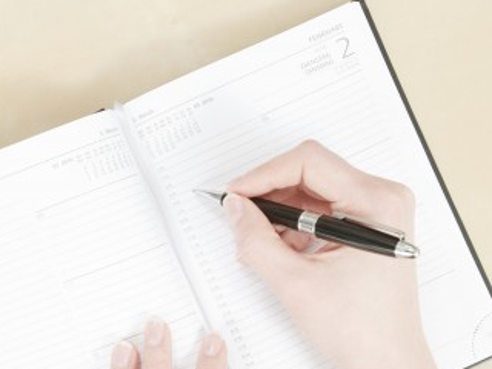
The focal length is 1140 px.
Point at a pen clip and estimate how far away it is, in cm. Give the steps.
Position in the image: (369, 225)
Endpoints: (332, 212), (405, 236)
Size in pixels = √((405 - 332)² + (236 - 212)²) = 77 px
Physical size ≈ 3.9 cm
Distance = focal length × physical size / size in pixels = 1140 × 3.9 / 77 = 57.7 cm
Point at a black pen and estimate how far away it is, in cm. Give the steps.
Position in the image: (331, 226)
Endpoints: (194, 189), (418, 251)
Size in pixels = √((418 - 194)² + (251 - 189)²) = 232 px
Physical size ≈ 12.1 cm
Distance = focal length × physical size / size in pixels = 1140 × 12.1 / 232 = 59.5 cm
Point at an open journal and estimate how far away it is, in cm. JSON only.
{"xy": [165, 254], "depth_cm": 64.6}
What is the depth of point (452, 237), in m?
0.669
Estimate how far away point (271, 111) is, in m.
0.659
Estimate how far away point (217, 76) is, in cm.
65.3
